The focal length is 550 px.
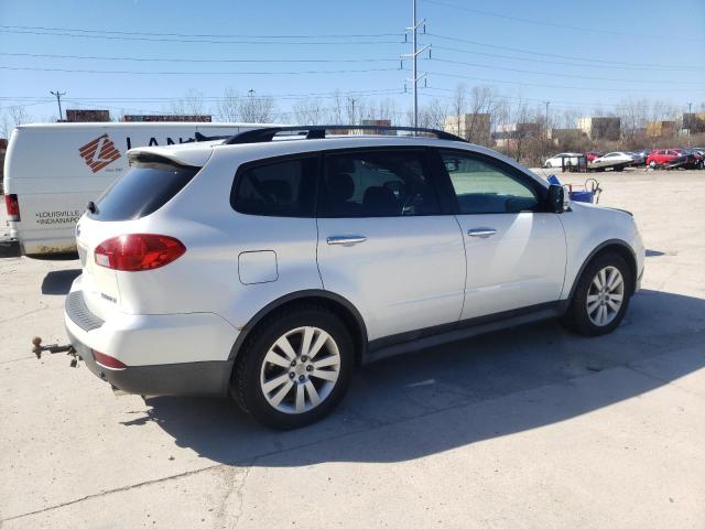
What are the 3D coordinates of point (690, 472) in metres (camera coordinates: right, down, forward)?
(1.75, 1.08, 2.87)

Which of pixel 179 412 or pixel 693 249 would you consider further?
pixel 693 249

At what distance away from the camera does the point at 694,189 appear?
22.5 m

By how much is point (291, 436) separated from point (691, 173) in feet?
131

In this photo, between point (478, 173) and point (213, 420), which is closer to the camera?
point (213, 420)

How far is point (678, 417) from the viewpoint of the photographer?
136 inches

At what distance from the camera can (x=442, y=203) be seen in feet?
12.7

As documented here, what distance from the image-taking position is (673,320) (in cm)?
536

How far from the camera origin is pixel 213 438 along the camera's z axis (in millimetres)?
3381

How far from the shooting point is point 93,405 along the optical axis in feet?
12.6

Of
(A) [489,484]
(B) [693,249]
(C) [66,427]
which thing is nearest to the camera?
(A) [489,484]

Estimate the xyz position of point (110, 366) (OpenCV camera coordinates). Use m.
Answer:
(-1.29, 0.54, 2.95)

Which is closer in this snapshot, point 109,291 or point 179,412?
point 109,291

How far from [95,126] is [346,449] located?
21.6 feet

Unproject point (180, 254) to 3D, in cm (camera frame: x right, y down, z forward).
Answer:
(-90, -5, 290)

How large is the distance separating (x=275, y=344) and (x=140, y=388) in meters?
0.77

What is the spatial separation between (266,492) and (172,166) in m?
1.87

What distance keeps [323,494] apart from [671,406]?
2.38 m

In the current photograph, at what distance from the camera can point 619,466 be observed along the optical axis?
9.68ft

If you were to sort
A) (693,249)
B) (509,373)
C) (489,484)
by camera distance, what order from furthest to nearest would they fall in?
(693,249), (509,373), (489,484)

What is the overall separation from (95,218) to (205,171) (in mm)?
848

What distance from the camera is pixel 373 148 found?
3727mm

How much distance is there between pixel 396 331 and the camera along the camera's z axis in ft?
12.3
